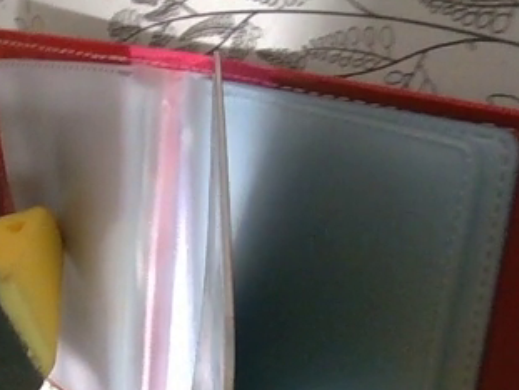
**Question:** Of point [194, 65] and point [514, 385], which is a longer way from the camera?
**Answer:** Point [194, 65].

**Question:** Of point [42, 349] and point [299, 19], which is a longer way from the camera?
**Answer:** Point [42, 349].

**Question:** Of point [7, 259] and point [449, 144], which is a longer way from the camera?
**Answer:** Point [7, 259].

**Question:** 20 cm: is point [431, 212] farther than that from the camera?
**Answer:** No.

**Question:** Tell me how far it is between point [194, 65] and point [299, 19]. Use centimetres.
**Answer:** ~2.6 cm.

